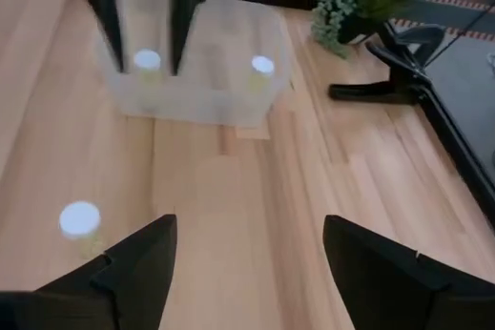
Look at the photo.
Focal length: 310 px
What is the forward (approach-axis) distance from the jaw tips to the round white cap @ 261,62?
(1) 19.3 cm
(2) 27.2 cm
2

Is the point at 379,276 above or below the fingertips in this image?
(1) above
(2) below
2

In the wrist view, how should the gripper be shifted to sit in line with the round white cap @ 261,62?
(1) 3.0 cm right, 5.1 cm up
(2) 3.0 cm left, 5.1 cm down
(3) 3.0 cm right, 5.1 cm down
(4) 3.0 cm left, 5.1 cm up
1

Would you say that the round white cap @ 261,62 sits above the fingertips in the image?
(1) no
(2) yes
2

